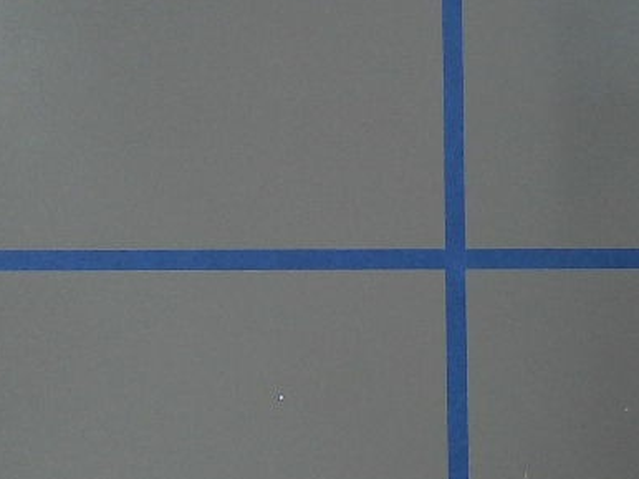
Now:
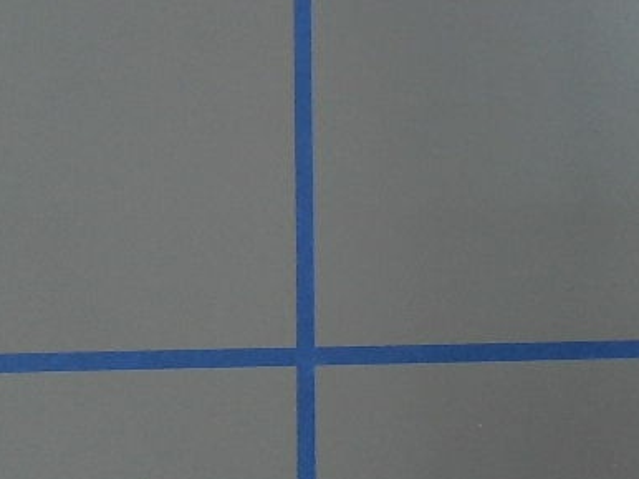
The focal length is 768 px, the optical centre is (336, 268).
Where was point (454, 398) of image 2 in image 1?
[620, 307]
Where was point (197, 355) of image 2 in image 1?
[337, 255]
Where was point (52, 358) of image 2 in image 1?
[180, 256]
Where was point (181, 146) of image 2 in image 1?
[318, 24]
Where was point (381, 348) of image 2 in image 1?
[540, 251]
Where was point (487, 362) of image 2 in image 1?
out of view
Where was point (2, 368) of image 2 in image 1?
[127, 266]
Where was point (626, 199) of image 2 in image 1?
out of view
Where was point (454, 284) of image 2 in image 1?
[622, 181]
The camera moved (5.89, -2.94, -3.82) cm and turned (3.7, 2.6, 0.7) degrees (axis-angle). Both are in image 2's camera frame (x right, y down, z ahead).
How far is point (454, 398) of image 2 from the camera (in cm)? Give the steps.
In image 1: (620, 307)
Lens distortion: small
With the camera's turn undone = (620, 307) rotated by (-3.7, -2.6, -0.7) degrees = (583, 353)
Disparity in x = 583 - 454 = 129 px
Pixels from centre = 583 - 336 = 247 px
Depth = (focal length × move right - pixels from centre × move ahead) / disparity = (768 × 5.89 - 247 × (-3.82)) / 129 = (4523.52 - (-943.54)) / 129 = 5467.06 / 129 = 42.4 cm
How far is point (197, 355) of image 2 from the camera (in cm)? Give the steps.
In image 1: (337, 255)
Lens distortion: small
With the camera's turn undone = (337, 255) rotated by (-3.7, -2.6, -0.7) degrees = (302, 305)
Disparity in x = 302 - 197 = 105 px
Pixels from centre = 302 - 336 = -34 px
Depth = (focal length × move right - pixels from centre × move ahead) / disparity = (768 × 5.89 - (-34) × (-3.82)) / 105 = (4523.52 - 129.88) / 105 = 4393.64 / 105 = 41.8 cm
